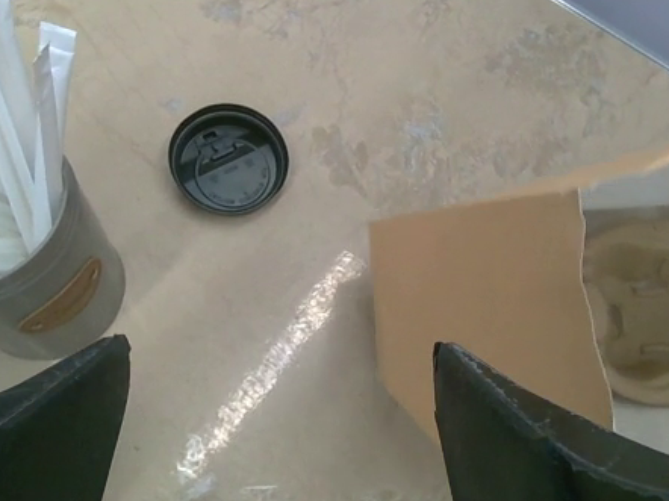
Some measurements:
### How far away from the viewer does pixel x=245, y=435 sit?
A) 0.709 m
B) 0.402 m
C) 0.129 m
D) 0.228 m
B)

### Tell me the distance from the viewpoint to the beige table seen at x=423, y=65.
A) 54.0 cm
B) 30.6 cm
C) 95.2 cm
A)

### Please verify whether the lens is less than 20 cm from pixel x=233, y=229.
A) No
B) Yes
A)

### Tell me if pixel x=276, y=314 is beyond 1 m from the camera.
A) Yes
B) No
B)

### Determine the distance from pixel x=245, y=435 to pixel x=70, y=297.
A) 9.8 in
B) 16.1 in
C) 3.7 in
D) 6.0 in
D)

